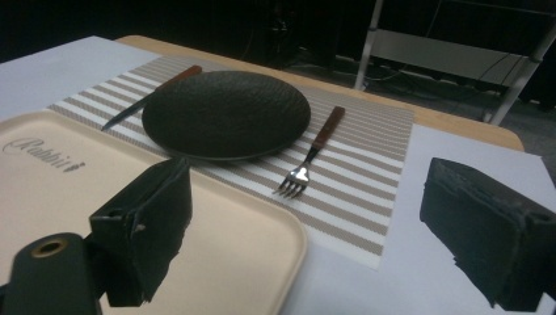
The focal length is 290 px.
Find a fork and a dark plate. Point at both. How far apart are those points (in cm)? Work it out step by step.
Fork: pixel (294, 184), depth ~ 29.6 cm
Dark plate: pixel (224, 114), depth ~ 37.8 cm
Offset in the image plane ~ 12.1 cm
Depth offset = 37.8 - 29.6 = 8.2 cm
Total distance = sqrt(offset in the image plane**2 + depth offset**2) = sqrt(12.1**2 + 8.2**2) = 14.6 cm
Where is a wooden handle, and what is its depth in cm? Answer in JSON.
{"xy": [336, 114], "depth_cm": 39.0}
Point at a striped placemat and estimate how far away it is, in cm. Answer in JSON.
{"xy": [342, 208], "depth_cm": 27.8}
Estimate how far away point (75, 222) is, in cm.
24.6
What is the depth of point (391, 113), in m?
0.42
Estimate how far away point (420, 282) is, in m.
0.22
